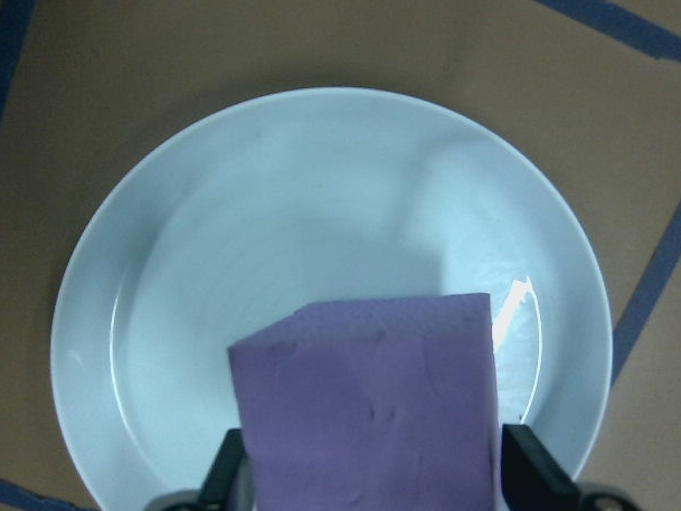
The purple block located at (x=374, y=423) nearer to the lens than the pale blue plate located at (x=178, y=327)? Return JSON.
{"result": true}
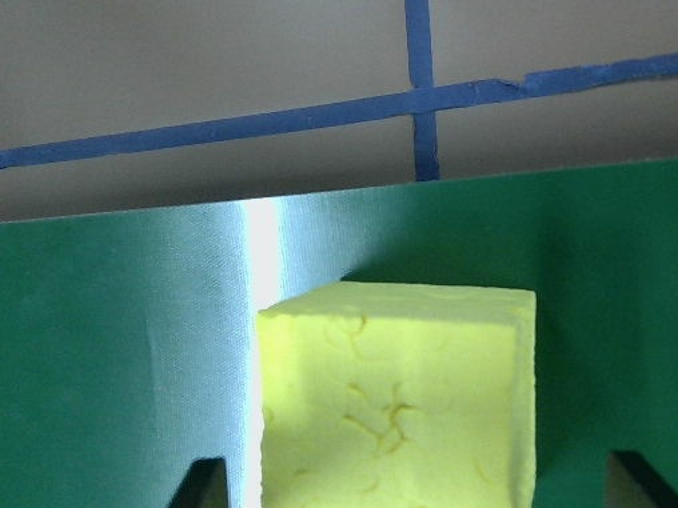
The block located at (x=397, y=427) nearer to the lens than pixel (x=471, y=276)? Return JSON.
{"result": true}
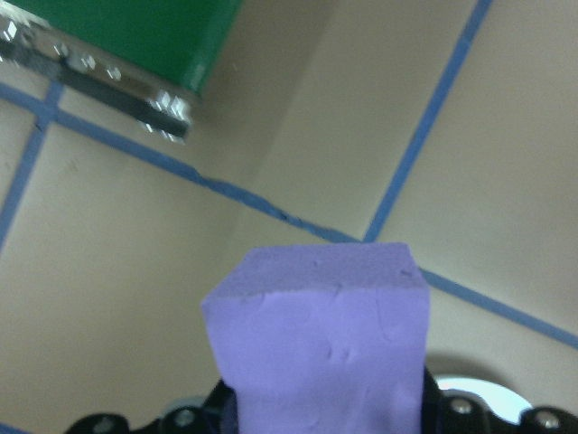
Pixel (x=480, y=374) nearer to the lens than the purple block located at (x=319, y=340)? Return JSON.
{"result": false}
